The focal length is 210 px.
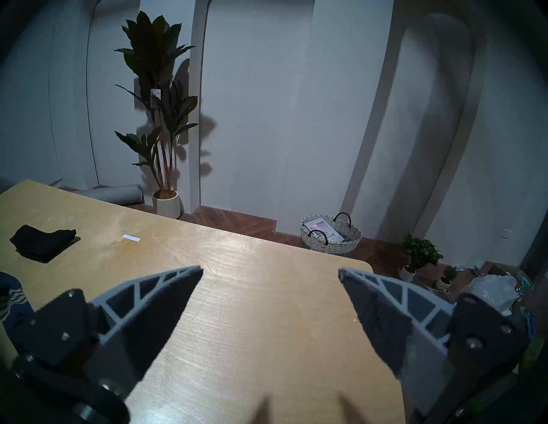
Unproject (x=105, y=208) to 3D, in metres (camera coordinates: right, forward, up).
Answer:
(-0.439, 0.503, 0.008)

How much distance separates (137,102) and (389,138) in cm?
202.8

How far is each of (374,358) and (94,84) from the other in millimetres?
2704

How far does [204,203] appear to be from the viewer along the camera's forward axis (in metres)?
2.094

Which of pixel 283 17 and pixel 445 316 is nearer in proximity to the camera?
pixel 445 316

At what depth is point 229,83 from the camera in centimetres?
154.3

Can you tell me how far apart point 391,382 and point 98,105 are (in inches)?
105.61

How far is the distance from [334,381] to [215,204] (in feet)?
6.452

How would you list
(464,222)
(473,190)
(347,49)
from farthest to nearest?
(464,222) → (473,190) → (347,49)

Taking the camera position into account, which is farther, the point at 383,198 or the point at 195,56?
the point at 383,198

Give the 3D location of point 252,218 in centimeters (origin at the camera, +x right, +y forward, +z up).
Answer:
(-17.4, 202.5, -7.5)

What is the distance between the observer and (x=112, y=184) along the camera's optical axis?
2.131 meters

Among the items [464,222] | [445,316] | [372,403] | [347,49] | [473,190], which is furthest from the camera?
[464,222]

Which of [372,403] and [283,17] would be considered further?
[283,17]

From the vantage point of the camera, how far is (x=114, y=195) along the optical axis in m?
1.690

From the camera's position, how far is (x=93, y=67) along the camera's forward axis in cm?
153.7

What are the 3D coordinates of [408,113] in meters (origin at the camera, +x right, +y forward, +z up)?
(1.058, 1.445, 0.751)

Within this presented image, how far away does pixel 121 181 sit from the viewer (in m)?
2.093

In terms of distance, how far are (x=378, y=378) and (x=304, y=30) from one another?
184.1 centimetres

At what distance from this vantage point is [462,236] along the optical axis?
5.254 feet

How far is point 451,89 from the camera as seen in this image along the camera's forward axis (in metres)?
1.290

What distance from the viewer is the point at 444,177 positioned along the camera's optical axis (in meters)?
1.525

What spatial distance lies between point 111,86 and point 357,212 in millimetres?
2556
